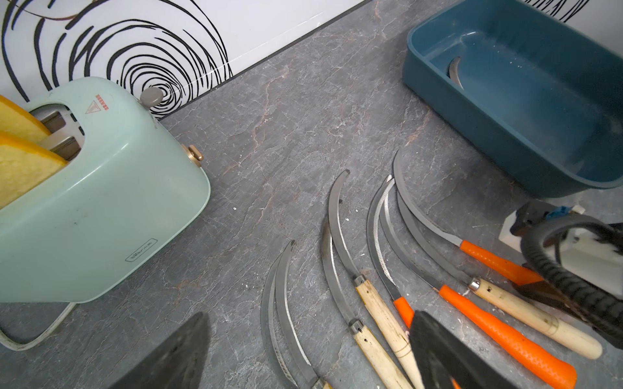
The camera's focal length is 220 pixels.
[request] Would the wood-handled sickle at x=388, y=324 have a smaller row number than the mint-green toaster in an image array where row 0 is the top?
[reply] no
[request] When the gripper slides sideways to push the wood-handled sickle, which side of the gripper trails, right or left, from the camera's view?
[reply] left
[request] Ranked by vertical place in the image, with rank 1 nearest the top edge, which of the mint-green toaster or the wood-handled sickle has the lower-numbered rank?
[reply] the mint-green toaster
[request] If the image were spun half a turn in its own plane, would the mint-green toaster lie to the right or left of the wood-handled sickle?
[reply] right
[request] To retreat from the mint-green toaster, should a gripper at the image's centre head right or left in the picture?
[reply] right
